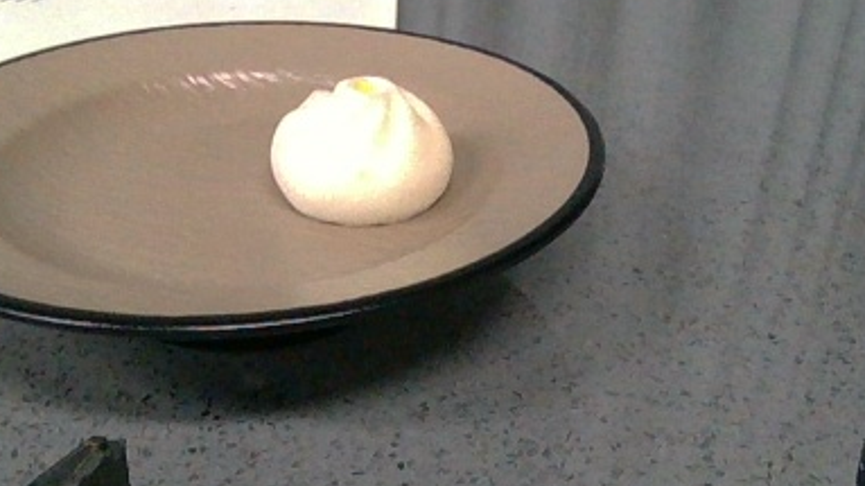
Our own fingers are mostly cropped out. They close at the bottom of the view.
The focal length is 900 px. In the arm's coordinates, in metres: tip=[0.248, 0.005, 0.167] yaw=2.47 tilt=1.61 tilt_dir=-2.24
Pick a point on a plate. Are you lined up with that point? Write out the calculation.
Plate: at (80, 184)
Going straight down, the gripper lands: below the image
Offset right in the image ≈ -0.116 m
Offset up in the image ≈ 0.198 m
Image right, in the arm's axes = (cos(yaw), sin(yaw)) = (cos(2.47), sin(2.47)) = (-0.783, 0.622)
Image up, in the arm's axes = (-sin(yaw), cos(yaw)) = (-0.622, -0.783)
Move = offset right × image right + offset up × image up = -0.116 × (-0.783, 0.622) + 0.198 × (-0.622, -0.783) = (-0.032, -0.227) m
Target = tip + move = (0.248, 0.005) + (-0.032, -0.227) = (0.216, -0.222) m
Length of the move = √((-0.032)² + (-0.227)²) = 0.229 m
Lined up (within 0.02 m)? 0.229 ≥ 0.02, so no
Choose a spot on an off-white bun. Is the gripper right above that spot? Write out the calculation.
Off-white bun: at (362, 157)
Going straight down, the gripper lands: below the image
Offset right in the image ≈ -0.020 m
Offset up in the image ≈ 0.173 m
Image right, in the arm's axes = (cos(yaw), sin(yaw)) = (cos(2.47), sin(2.47)) = (-0.783, 0.622)
Image up, in the arm's axes = (-sin(yaw), cos(yaw)) = (-0.622, -0.783)
Move = offset right × image right + offset up × image up = -0.020 × (-0.783, 0.622) + 0.173 × (-0.622, -0.783) = (-0.092, -0.148) m
Target = tip + move = (0.248, 0.005) + (-0.092, -0.148) = (0.156, -0.143) m
Length of the move = √((-0.092)² + (-0.148)²) = 0.174 m
Lined up (within 0.02 m)? 0.174 ≥ 0.02, so no
